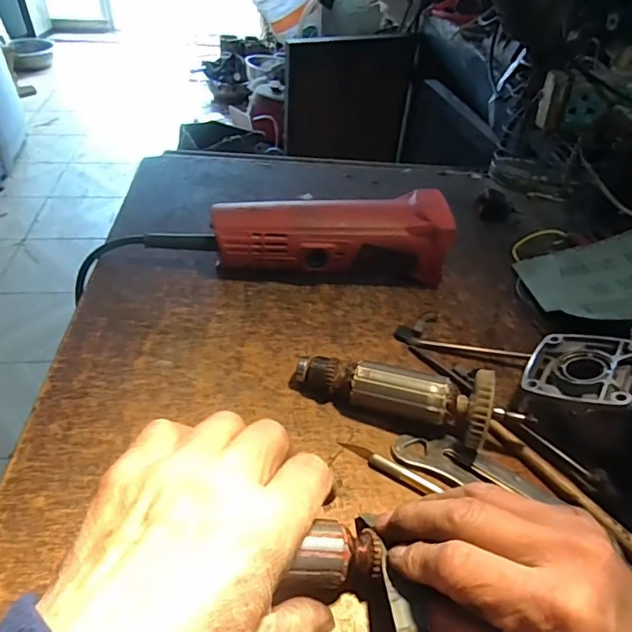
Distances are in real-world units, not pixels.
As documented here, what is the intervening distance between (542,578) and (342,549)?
92 mm

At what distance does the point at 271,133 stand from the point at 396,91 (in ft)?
2.685

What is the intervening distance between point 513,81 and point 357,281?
1.976ft

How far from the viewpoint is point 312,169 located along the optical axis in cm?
61.5

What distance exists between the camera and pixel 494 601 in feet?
0.658

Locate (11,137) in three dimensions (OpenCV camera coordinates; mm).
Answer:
(-1258, -739, 2125)

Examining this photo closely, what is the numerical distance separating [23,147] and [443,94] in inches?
80.21

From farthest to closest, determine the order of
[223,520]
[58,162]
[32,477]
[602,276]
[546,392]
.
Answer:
[58,162] > [602,276] > [546,392] > [32,477] > [223,520]

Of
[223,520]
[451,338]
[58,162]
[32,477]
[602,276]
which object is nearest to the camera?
[223,520]

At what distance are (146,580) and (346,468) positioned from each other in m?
0.164

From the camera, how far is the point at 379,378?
0.334 m

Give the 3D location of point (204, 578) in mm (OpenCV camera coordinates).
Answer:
(-38, 90, 177)

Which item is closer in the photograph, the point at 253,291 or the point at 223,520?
the point at 223,520

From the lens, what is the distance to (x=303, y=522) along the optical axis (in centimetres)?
20.3

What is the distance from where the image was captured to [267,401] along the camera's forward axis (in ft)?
1.155

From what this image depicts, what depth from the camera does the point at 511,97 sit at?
85.2cm

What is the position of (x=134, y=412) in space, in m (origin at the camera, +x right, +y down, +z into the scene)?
(-0.117, 0.062, 0.332)

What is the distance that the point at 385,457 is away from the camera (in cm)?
32.7

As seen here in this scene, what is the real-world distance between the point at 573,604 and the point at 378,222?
304mm

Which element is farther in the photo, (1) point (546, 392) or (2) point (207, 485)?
(1) point (546, 392)

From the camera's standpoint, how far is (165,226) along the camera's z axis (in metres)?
0.487

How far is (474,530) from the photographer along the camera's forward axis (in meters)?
0.226

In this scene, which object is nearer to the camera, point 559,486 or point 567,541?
point 567,541
